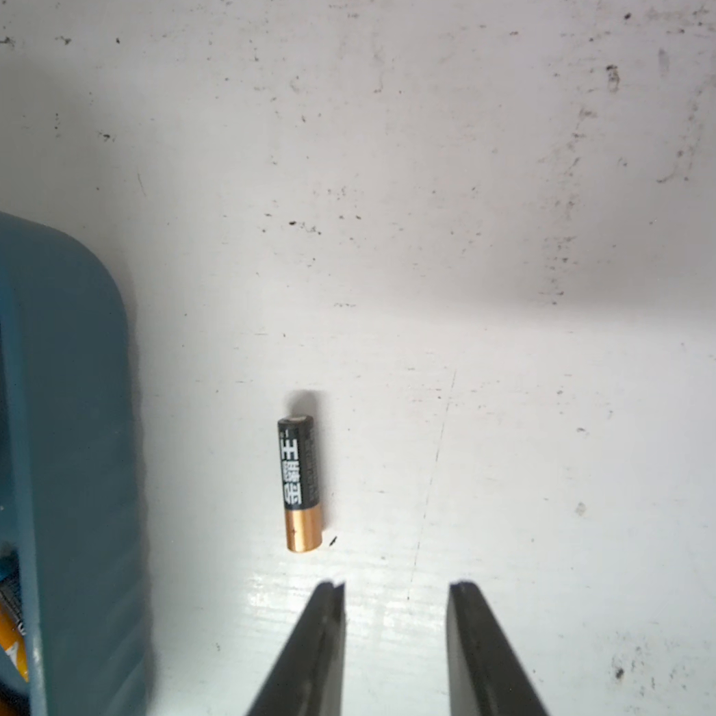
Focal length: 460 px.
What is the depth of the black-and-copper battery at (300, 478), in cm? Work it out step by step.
Real span ≈ 4.9 cm
Edges: (295, 416), (306, 551)
Apparent span = sqrt((306 - 295)^2 + (551 - 416)^2) = 135 px
Distance from the camera = focal length * real span / apparent span = 460 * 4.9 / 135 = 16.7 cm
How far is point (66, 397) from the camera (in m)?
0.15
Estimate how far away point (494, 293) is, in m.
0.18
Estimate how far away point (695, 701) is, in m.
0.18
